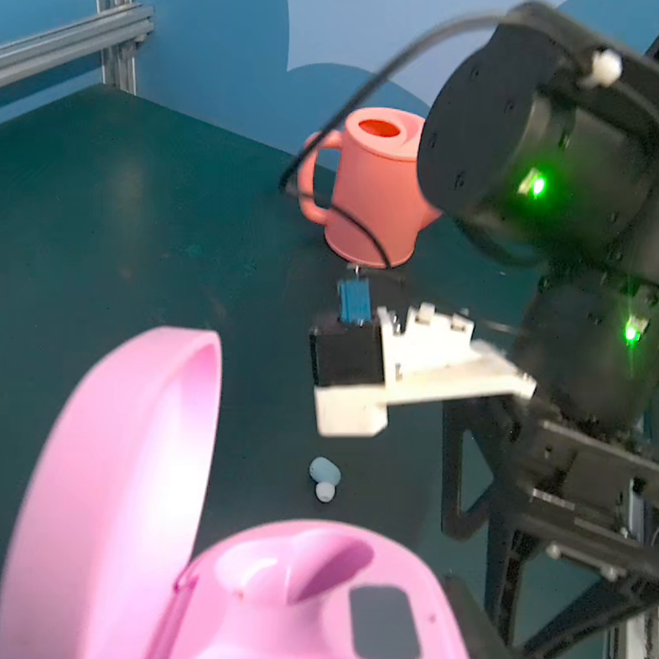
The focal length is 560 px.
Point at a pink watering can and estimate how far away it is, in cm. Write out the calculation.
Position in the image: (380, 193)
Edges: (353, 112), (379, 267)
Apparent span = √((379 - 353)² + (267 - 112)²) = 157 px
Real span ≈ 13.7 cm
Depth = focal length × real span / apparent span = 560 × 13.7 / 157 = 48.9 cm
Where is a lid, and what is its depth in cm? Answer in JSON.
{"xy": [100, 549], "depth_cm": 7.0}
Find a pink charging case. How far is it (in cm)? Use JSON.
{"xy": [139, 647], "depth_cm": 7.8}
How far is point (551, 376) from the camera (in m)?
0.220
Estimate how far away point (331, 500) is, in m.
0.365
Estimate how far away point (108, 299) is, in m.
0.464
